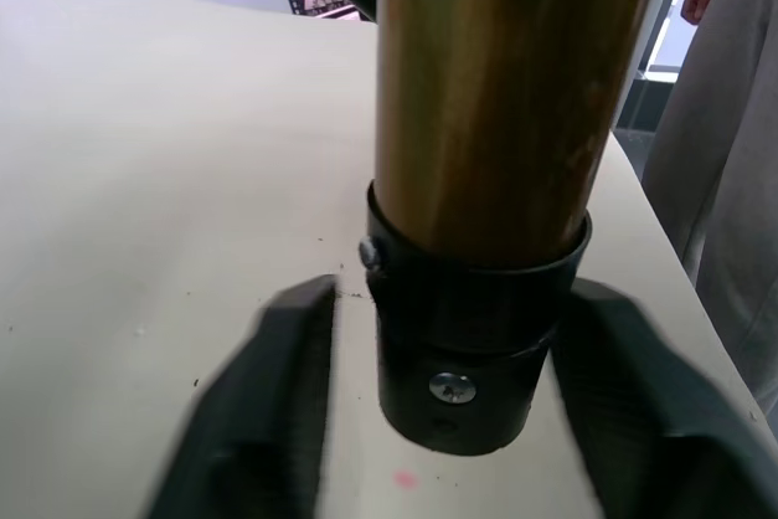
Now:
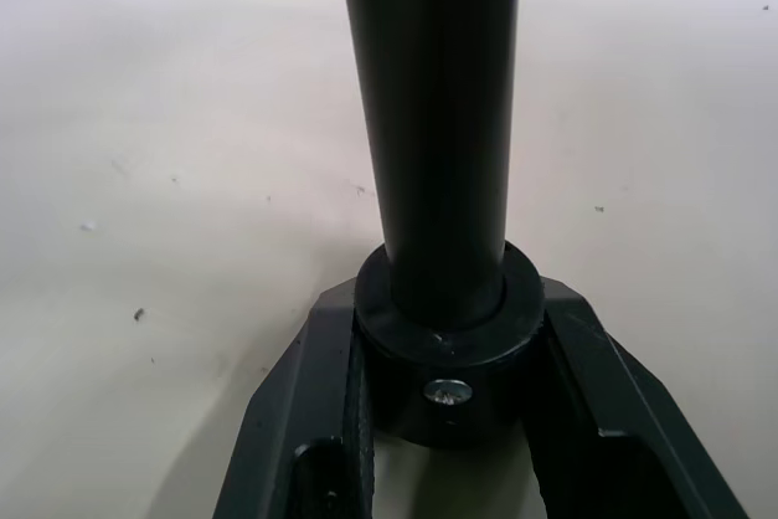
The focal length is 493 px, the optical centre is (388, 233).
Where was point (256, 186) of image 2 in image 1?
[244, 312]
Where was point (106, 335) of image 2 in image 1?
[170, 420]
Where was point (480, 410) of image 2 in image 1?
on the gripper
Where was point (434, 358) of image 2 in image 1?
moved
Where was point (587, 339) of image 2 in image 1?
on the gripper
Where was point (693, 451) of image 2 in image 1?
on the gripper
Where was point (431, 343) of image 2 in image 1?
moved
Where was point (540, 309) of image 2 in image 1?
on the gripper
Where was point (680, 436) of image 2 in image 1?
on the gripper
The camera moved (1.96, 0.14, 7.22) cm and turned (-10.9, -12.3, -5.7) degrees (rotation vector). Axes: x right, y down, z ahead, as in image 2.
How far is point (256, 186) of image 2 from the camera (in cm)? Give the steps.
In image 1: (244, 312)
Lens distortion: small
Corrected for the turn = (244, 312) rotated by (10.9, 12.3, 5.7) degrees = (352, 207)
Parallax in x = 352 - 256 = 96 px
Pixels from centre = 352 - 388 = -36 px
Depth = (focal length · move right - pixels from centre · move ahead) / parallax = (493 · 1.96 - (-36) · 7.22) / 96 = (966.28 - (-259.92)) / 96 = 1226.2 / 96 = 12.8 cm
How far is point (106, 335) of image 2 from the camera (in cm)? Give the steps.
In image 1: (170, 420)
Lens distortion: small
Corrected for the turn = (170, 420) rotated by (10.9, 12.3, 5.7) degrees = (283, 295)
Parallax in x = 283 - 106 = 177 px
Pixels from centre = 283 - 388 = -105 px
Depth = (focal length · move right - pixels from centre · move ahead) / parallax = (493 · 1.96 - (-105) · 7.22) / 177 = (966.28 - (-758.1)) / 177 = 1724.38 / 177 = 9.7 cm
